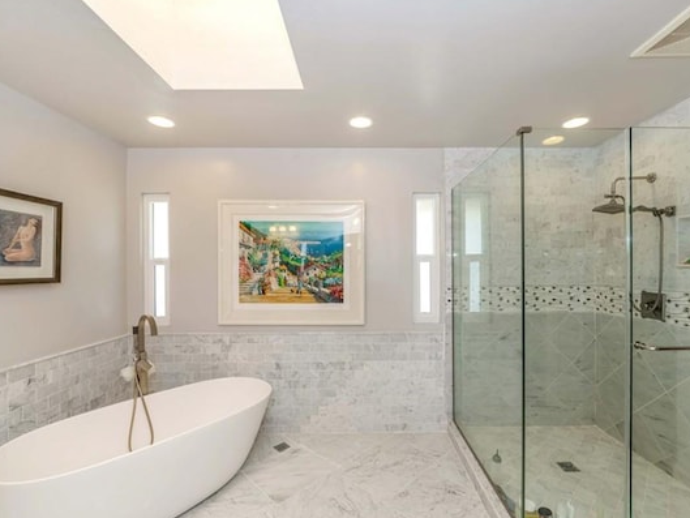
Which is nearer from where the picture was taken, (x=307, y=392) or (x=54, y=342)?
(x=54, y=342)

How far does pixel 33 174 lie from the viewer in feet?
7.09

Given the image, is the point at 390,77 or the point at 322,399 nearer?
the point at 390,77

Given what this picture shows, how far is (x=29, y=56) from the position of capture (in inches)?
67.1

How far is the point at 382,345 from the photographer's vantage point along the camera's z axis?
2882 millimetres

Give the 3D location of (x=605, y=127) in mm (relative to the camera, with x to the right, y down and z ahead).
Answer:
(1875, -943, 2409)

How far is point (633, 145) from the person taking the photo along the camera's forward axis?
5.98ft

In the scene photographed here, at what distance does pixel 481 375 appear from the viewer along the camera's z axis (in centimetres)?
253

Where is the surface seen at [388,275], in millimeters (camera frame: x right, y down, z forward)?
(372, 144, 2908)

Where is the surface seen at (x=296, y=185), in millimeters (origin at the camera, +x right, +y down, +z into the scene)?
(-394, -611, 2949)

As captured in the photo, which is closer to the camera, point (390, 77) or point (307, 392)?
point (390, 77)

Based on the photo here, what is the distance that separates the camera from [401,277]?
9.52 feet

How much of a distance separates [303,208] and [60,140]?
1624 millimetres

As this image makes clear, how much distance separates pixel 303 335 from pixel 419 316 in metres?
0.99

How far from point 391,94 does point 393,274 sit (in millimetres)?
1415

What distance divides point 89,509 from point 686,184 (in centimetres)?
348

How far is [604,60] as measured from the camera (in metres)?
1.62

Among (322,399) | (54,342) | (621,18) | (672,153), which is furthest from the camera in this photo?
(322,399)

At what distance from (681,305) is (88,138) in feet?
13.2

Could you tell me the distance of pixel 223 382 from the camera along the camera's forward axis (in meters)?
2.77

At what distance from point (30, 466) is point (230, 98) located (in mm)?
2250

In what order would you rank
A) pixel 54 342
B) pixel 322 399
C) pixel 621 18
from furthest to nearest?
pixel 322 399 → pixel 54 342 → pixel 621 18

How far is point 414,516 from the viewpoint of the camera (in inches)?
74.9
